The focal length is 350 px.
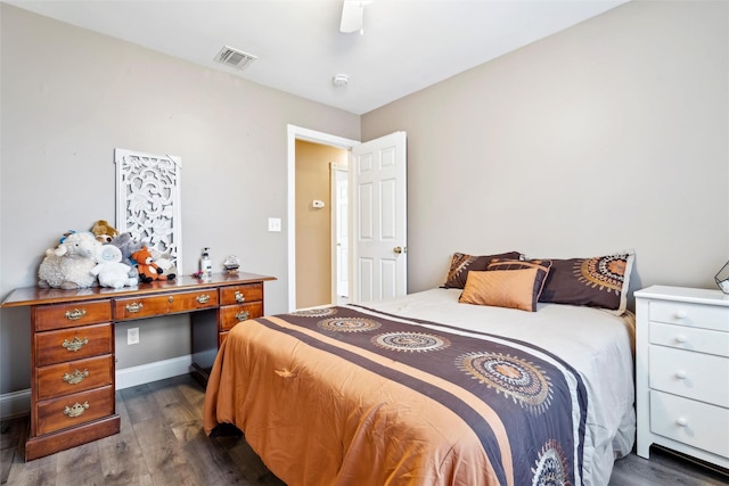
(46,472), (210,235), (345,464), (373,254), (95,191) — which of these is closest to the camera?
(345,464)

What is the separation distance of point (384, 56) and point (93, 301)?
100.0 inches

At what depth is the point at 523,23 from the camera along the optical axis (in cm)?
234

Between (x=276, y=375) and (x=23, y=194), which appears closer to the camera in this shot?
(x=276, y=375)

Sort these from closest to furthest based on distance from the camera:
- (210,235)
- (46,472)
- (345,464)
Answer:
(345,464) < (46,472) < (210,235)

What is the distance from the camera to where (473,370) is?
1111 millimetres

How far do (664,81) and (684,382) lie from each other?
166 centimetres

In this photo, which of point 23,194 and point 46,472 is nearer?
point 46,472

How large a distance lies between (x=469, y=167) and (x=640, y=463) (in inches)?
86.8

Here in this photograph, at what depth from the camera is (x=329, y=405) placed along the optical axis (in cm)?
111

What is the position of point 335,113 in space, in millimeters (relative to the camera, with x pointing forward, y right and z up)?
(3775, -314, 1403)

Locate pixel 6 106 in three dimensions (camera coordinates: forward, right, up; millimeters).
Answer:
(2100, -2152, 821)

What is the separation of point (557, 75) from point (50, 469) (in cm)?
372

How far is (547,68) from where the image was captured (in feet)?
8.27

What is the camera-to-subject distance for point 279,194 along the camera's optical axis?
3.32m

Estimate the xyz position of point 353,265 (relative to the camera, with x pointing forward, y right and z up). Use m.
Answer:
(3.96, -0.12, -0.26)

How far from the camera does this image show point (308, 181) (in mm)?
4551

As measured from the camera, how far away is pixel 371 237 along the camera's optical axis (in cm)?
370

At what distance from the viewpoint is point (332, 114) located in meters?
3.74

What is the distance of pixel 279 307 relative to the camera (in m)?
3.33

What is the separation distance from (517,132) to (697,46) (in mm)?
1038

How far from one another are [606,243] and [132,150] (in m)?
3.31

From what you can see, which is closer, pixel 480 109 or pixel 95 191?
pixel 95 191
